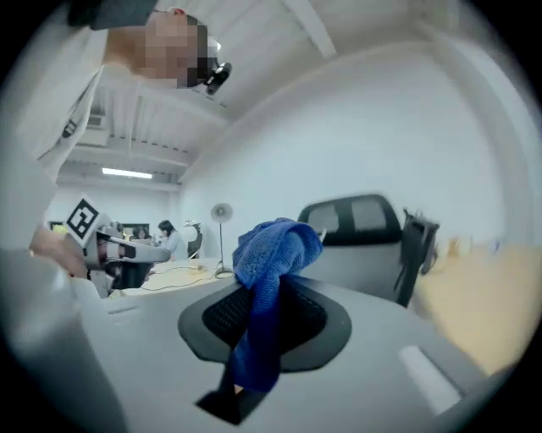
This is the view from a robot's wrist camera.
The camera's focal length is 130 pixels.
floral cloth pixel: Not in the image
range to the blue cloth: 8.6 centimeters
